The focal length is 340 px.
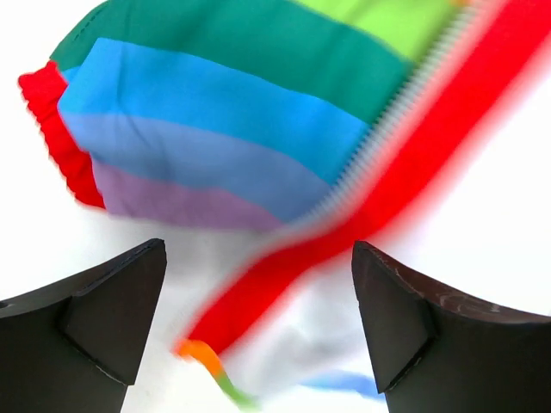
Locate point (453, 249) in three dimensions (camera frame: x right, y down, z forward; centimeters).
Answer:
(12.3, 2.7, 22.4)

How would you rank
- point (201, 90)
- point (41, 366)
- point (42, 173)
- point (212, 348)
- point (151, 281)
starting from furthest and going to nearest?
point (212, 348)
point (42, 173)
point (201, 90)
point (151, 281)
point (41, 366)

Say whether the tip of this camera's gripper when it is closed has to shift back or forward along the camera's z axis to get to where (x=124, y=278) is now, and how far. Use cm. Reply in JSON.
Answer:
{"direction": "back", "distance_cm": 4.0}

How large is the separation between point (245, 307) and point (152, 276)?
0.116m

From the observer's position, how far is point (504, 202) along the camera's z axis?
209 mm

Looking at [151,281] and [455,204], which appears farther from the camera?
[455,204]

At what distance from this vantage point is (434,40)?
0.164 m

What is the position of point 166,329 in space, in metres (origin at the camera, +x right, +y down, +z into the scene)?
(-0.076, 0.089, 0.250)

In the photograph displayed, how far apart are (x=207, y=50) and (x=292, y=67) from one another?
0.134 ft

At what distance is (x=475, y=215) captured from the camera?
213 millimetres

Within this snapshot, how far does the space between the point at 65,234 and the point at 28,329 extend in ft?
0.548

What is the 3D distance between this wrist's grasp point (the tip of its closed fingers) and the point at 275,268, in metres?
0.078

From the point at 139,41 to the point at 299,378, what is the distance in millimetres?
263

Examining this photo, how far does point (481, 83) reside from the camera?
17.0 cm

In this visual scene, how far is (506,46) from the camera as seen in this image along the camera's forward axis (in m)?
0.164

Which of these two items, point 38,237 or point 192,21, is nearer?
point 192,21

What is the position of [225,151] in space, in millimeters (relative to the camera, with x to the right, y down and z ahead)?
(-22, -30, 173)

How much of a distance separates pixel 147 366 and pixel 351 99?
24.7 centimetres

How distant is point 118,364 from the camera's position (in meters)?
0.105

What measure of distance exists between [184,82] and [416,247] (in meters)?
0.173

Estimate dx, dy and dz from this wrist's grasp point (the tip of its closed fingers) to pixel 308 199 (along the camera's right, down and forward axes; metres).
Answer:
(0.028, -0.023, 0.041)

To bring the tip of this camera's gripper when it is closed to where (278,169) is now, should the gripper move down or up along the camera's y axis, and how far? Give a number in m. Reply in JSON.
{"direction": "up", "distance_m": 0.038}

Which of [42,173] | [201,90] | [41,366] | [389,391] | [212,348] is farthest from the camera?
[212,348]

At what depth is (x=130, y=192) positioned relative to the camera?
0.184 meters

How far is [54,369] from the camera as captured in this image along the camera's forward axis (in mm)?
75

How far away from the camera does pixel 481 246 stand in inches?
8.79

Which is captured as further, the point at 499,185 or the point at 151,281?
the point at 499,185
